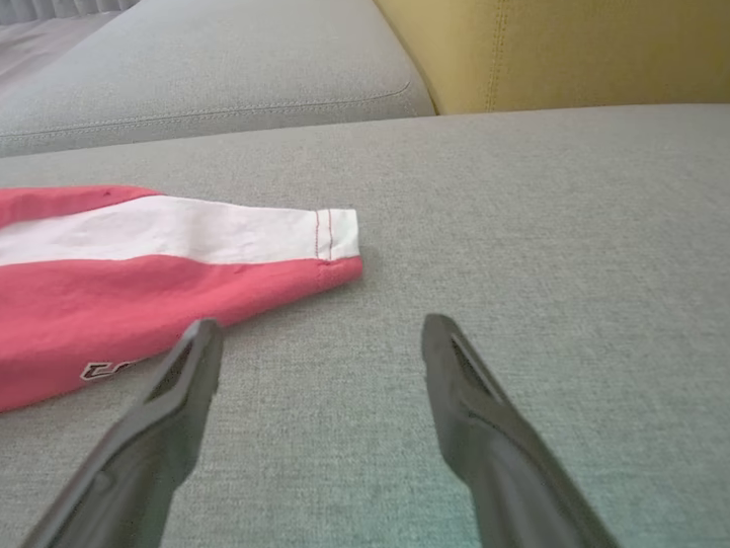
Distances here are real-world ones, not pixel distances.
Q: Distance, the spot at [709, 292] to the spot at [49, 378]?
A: 246 millimetres
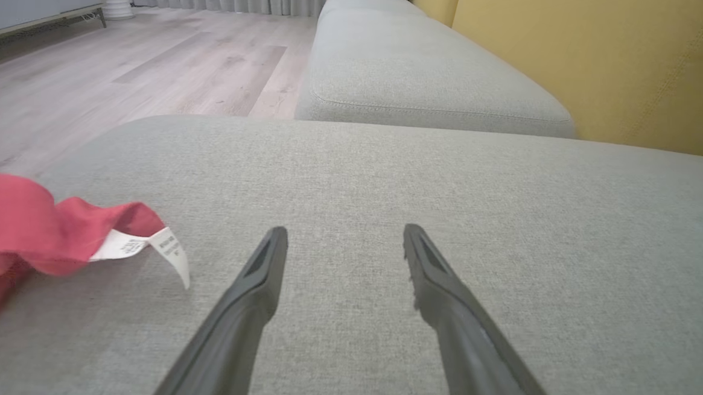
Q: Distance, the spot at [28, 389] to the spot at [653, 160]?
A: 589 millimetres
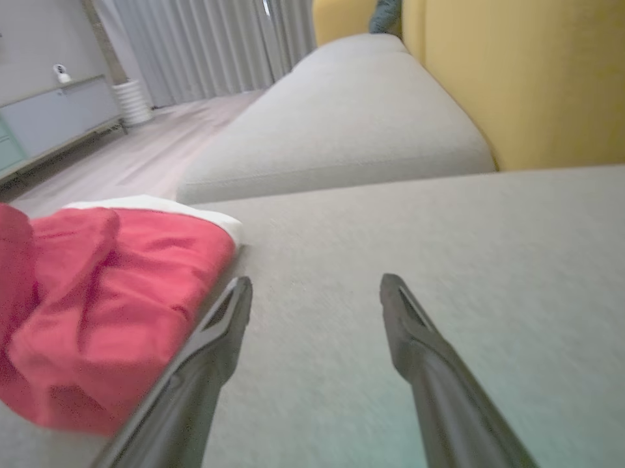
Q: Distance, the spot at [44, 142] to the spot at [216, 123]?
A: 1139 millimetres
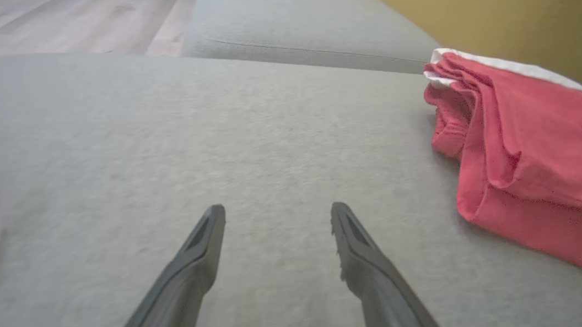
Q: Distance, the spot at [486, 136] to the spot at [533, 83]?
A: 105 millimetres
